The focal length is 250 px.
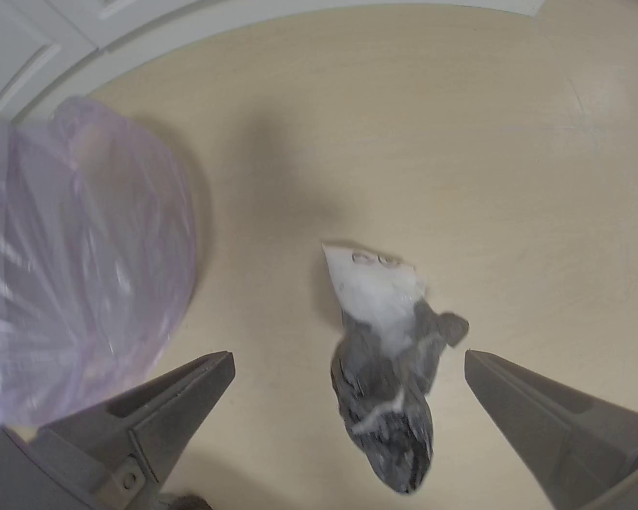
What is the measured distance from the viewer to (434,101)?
0.271 meters

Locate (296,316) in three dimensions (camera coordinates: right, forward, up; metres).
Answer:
(-0.026, 0.289, -0.071)

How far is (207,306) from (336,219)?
0.630 feet

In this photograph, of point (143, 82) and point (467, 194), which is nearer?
point (467, 194)

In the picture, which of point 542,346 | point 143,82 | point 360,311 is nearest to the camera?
point 360,311

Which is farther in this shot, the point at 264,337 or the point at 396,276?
the point at 264,337

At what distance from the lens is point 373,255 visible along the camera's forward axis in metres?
0.260

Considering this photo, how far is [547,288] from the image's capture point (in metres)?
0.251

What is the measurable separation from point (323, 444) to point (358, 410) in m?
0.201

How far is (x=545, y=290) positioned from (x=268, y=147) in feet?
1.326

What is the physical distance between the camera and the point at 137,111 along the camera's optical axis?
1.078ft

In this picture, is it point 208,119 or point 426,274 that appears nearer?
point 426,274

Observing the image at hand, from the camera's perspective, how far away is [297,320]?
28.8cm

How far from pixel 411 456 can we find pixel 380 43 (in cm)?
45.5

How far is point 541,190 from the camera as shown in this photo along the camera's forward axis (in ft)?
0.829

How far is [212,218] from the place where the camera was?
304 mm

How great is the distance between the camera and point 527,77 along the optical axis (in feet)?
0.826

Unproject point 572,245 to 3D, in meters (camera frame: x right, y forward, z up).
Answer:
(0.348, 0.245, 0.005)

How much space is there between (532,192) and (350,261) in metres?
0.263

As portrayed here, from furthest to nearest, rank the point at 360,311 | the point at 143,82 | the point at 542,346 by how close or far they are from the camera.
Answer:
the point at 143,82
the point at 542,346
the point at 360,311

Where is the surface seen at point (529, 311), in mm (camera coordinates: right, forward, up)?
(264, 254, -79)

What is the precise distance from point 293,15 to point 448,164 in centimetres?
33.7

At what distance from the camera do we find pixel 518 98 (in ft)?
0.837
